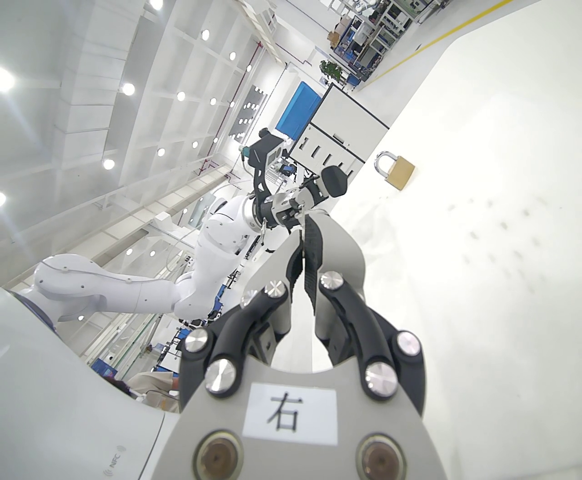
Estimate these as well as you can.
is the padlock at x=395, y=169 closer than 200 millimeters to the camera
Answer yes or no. No
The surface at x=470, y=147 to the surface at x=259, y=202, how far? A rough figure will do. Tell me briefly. roughly 293 millimeters
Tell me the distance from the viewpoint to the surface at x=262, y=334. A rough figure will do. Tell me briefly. Depth: 79 millimeters.
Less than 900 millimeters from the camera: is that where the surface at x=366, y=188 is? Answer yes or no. Yes
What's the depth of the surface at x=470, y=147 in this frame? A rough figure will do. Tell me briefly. 236 millimeters.
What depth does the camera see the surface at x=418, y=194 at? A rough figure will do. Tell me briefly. Roughly 283 millimeters.
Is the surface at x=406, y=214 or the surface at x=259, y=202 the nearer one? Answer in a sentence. The surface at x=406, y=214 is the nearer one.
